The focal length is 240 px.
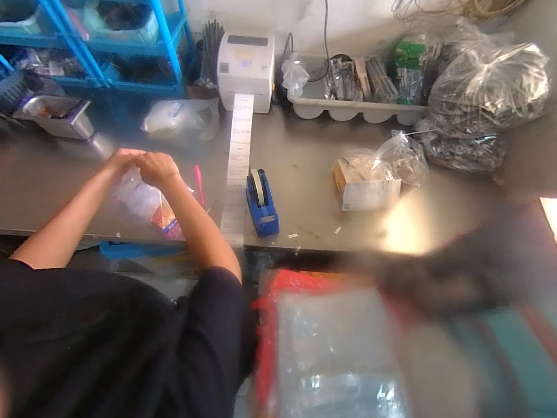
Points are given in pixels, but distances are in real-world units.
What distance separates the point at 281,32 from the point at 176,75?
41.2cm

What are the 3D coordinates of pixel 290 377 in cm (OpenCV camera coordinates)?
(2.6, 35.0, 50.2)

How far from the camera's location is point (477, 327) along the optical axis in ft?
1.42

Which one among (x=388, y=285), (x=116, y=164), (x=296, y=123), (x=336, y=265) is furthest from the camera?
(x=296, y=123)

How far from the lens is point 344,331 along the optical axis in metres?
0.54

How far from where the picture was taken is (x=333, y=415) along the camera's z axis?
1.581ft

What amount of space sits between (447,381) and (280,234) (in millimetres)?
447

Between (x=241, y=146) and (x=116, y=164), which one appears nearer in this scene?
(x=116, y=164)

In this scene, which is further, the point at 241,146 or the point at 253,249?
the point at 241,146

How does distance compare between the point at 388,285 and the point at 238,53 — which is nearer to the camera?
the point at 388,285

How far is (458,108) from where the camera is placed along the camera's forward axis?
0.68 meters

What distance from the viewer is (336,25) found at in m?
0.87

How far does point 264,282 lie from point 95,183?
1.356 ft

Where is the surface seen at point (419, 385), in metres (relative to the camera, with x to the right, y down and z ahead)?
(0.272, 0.341, 0.467)

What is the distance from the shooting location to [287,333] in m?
0.55

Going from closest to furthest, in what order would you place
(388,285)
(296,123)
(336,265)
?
(388,285), (336,265), (296,123)

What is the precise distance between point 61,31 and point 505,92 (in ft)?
4.23

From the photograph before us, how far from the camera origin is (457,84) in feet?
2.25

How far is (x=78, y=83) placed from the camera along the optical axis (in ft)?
2.91

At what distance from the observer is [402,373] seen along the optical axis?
48.0 centimetres

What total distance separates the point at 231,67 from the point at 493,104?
0.75 meters

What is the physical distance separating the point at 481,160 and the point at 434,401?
0.66 metres

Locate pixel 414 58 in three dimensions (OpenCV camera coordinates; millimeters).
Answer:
(449, -494, 797)
